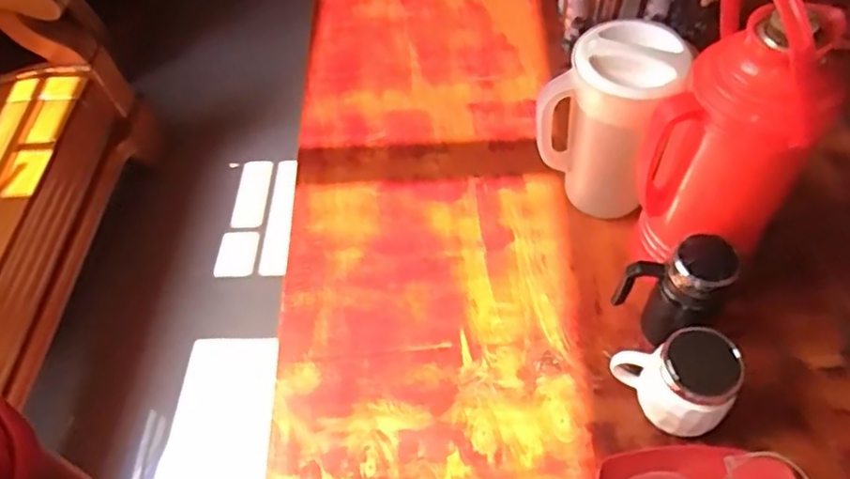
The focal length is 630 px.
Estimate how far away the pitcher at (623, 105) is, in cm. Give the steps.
Edge pixels: (656, 22), (583, 213)
True size ≈ 24.9 cm
Size in the image = √((656 - 583)² + (213 - 22)²) = 204 px
Depth = focal length · true size / size in the image = 630 · 24.9 / 204 = 76.9 cm
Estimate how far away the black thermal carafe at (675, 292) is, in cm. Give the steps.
Edge pixels: (613, 305), (733, 248)
True size ≈ 14.4 cm
Size in the image = √((733 - 613)² + (305 - 248)²) = 133 px
Depth = focal length · true size / size in the image = 630 · 14.4 / 133 = 68.2 cm
